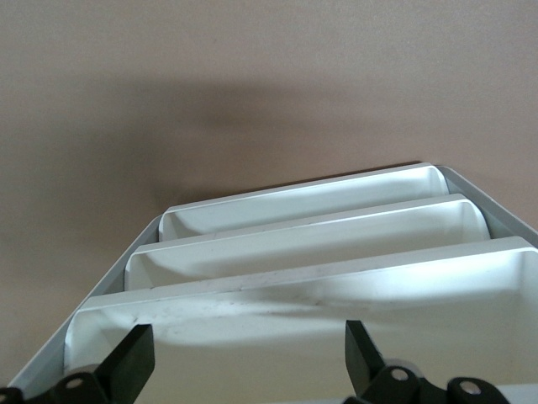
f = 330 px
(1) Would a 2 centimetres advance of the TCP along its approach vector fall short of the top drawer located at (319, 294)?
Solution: no
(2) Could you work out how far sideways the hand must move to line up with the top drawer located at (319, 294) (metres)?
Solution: 0.036 metres right
